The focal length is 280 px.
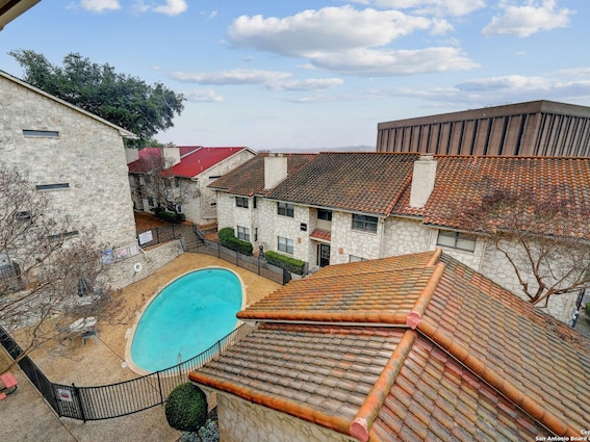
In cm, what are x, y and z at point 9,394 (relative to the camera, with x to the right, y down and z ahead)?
(-1061, 646, 1033)

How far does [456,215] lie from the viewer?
13827 millimetres

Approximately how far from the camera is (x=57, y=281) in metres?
9.53

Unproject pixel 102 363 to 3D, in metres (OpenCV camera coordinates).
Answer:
(-8.49, 6.28, 12.31)

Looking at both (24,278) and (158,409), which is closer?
(158,409)

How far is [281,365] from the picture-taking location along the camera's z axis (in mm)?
5474

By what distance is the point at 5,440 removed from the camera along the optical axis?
8.79 meters

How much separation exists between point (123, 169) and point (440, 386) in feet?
69.0

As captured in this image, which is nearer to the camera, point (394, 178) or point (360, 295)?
point (360, 295)

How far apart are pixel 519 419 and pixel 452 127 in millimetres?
55277

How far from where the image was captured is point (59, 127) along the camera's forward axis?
52.9 feet

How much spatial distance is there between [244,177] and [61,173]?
490 inches

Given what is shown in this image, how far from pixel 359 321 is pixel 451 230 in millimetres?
10502

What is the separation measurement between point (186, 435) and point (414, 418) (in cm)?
766

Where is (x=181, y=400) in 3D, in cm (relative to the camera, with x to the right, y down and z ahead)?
(-332, 526, 819)

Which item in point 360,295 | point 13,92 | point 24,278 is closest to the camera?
point 360,295

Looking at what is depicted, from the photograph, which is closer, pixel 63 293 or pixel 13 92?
pixel 63 293

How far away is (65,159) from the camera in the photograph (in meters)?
16.5

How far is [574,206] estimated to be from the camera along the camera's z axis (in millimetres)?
12227

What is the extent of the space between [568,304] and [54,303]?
20.0 m

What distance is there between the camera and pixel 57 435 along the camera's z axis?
894 cm

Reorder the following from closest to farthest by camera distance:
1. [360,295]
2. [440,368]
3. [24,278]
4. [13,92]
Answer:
[440,368], [360,295], [24,278], [13,92]

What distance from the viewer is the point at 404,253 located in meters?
16.0
